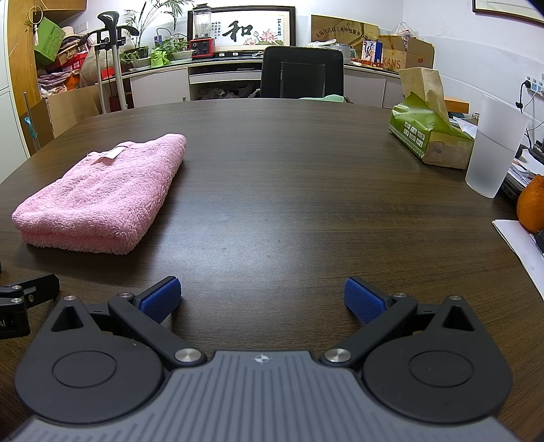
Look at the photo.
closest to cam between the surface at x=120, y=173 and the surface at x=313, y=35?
the surface at x=120, y=173
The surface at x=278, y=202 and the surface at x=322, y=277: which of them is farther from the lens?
the surface at x=278, y=202
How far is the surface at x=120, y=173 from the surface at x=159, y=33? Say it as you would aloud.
two hundred seven centimetres
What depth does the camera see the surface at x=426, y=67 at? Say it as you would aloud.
one hundred thirty centimetres
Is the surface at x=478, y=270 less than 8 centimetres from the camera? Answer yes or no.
no
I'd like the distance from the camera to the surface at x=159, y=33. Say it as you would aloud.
one hundred forty-eight centimetres
